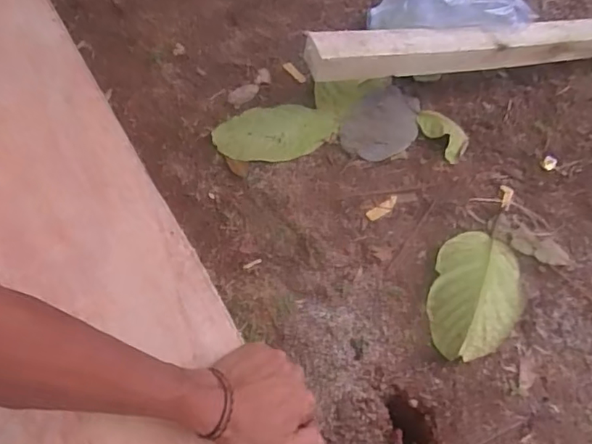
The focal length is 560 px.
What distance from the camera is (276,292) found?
685 millimetres

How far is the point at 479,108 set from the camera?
89.2 centimetres

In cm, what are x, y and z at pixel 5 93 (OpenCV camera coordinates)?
(-37.7, -16.6, 70.9)

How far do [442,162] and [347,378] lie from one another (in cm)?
35.4

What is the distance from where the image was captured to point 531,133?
86.2 cm

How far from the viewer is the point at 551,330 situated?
688 mm

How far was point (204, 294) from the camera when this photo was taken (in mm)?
560

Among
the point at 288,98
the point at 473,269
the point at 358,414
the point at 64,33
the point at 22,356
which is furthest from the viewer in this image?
the point at 288,98

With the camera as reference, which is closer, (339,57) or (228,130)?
(339,57)

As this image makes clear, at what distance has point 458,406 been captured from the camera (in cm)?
62.7

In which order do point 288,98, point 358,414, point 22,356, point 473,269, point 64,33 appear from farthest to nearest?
point 288,98 → point 64,33 → point 473,269 → point 358,414 → point 22,356

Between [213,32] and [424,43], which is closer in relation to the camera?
[424,43]

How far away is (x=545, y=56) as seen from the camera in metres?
0.852

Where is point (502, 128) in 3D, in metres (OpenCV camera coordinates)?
(0.311, -0.141, 0.870)

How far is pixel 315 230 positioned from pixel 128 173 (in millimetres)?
248

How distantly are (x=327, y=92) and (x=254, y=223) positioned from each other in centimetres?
27.0

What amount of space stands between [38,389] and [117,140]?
37.9cm

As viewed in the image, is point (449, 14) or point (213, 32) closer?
point (449, 14)

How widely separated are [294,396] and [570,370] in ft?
1.184

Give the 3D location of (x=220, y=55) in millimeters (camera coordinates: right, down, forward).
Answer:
(-127, -278, 932)

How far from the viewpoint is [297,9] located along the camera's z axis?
1002 millimetres

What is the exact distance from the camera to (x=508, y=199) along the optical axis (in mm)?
795

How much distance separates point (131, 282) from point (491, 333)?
1.368 ft
